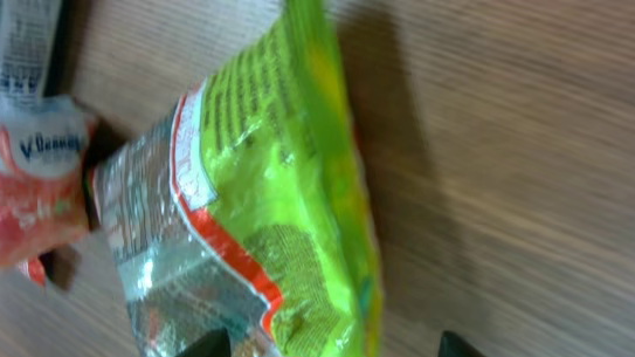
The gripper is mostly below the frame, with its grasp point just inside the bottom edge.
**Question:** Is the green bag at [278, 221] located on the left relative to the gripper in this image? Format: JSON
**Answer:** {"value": true}

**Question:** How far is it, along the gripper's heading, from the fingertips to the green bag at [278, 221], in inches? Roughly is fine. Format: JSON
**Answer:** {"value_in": 1}

